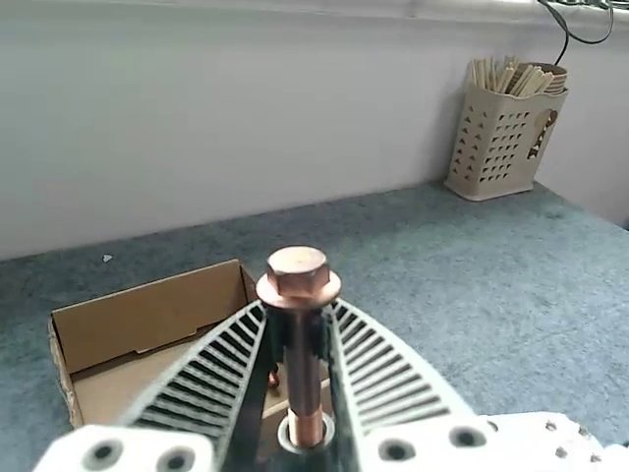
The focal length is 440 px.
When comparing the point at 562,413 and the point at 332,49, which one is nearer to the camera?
the point at 562,413

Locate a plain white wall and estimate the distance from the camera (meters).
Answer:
[245,119], 0.501 meters

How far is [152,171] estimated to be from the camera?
1.570 ft

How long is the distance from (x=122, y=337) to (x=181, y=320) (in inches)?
1.82

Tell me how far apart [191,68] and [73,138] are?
132 mm

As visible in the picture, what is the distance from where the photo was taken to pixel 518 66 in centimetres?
62.1

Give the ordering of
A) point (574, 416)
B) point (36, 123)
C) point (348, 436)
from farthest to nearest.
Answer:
point (36, 123) → point (574, 416) → point (348, 436)

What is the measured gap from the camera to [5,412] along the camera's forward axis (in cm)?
30.8

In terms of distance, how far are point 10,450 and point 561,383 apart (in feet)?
1.380

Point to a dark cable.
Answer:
(567, 34)

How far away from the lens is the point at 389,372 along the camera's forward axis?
3.55 inches

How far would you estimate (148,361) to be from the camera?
0.354 m

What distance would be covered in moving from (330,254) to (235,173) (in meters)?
0.149

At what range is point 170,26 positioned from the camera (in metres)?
0.418

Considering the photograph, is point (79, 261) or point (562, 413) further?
point (79, 261)

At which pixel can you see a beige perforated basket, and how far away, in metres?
(503,133), 0.618 metres

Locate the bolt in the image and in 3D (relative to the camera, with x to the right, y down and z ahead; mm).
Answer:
[300,277], at (-3, 10, 104)

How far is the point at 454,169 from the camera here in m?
0.685

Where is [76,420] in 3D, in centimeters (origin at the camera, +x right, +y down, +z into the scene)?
(-13.7, 10.7, 25.7)

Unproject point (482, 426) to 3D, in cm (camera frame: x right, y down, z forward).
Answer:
(2.8, 3.2, 7.4)

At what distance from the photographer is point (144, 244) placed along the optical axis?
491mm
